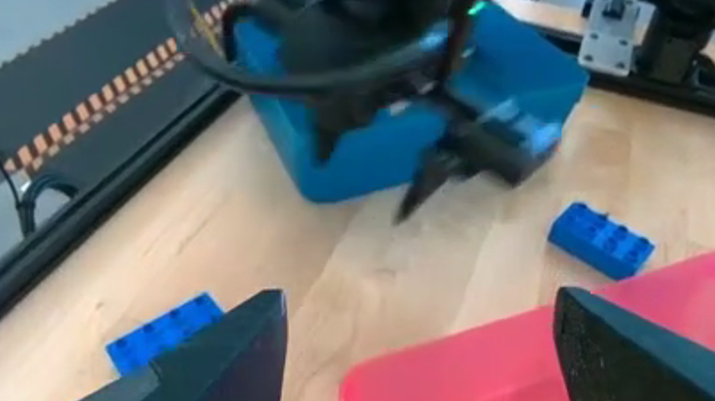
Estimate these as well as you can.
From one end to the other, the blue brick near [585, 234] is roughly 6.2 centimeters.
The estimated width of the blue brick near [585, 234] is 3.4 centimeters.
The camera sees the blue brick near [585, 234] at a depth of 39.9 centimeters.
